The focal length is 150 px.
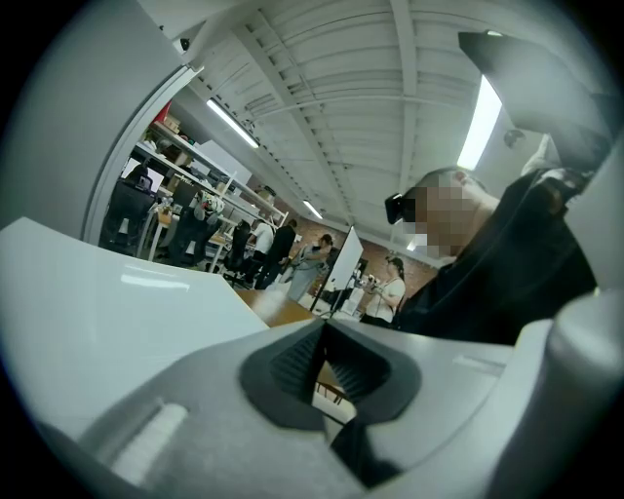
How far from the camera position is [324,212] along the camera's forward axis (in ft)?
15.884

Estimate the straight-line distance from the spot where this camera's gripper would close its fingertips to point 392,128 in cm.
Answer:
200.7

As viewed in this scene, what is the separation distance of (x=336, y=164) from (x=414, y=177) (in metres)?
1.331

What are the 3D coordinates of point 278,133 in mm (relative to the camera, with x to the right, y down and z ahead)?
(-680, -2059, 2161)

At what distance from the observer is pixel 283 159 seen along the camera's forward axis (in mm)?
2987

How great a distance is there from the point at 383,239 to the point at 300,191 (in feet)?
9.856

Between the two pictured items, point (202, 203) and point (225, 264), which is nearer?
point (202, 203)

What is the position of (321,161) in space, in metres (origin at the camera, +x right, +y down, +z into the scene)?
(0.077, -1.525, 2.324)

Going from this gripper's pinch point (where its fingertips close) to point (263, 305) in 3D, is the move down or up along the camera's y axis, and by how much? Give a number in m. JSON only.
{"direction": "down", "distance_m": 0.311}

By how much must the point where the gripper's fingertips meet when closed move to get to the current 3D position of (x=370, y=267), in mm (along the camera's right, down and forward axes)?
(1689, 526, 4322)

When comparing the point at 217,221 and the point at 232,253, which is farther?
the point at 232,253

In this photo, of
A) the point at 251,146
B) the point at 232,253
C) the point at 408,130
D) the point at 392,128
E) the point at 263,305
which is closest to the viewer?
the point at 263,305

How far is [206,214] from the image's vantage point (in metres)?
1.256

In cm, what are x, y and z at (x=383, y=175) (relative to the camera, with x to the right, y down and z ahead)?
(108.3, -119.1, 212.3)

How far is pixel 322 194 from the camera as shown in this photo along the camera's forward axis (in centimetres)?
396.3

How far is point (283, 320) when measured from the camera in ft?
2.720

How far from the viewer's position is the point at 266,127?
2.087m

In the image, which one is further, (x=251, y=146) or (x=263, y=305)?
(x=251, y=146)

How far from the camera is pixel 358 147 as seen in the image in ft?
5.965

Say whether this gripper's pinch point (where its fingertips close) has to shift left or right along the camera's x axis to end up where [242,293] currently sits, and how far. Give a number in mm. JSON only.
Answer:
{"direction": "left", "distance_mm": 491}

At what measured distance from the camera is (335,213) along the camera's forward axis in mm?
4653

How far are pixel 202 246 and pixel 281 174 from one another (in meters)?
2.829

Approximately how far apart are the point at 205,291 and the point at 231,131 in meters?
3.521

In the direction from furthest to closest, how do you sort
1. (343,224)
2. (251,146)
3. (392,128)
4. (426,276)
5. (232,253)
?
(343,224) → (426,276) → (251,146) → (232,253) → (392,128)

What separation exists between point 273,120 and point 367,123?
1.512 metres

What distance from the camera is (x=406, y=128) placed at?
1.035 m

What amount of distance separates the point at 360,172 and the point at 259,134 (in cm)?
209.4
